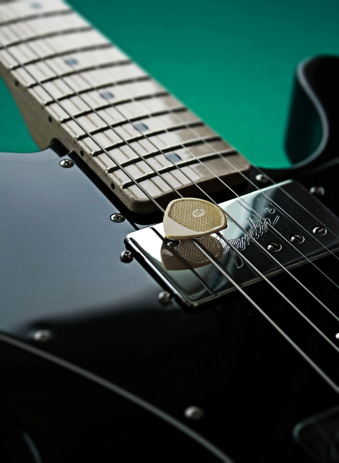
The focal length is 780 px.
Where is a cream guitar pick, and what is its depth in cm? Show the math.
Pixel: (192, 218)
Endpoints: (163, 220), (225, 216)
Size in the image = sqrt((225 - 163)**2 + (220 - 216)**2) = 62 px
Real size ~ 2.6 cm
Distance from the camera = focal length * real size / size in the image = 780 * 2.6 / 62 = 32.7 cm
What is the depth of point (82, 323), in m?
0.30
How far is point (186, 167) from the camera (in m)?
0.37
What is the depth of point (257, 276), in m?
0.32
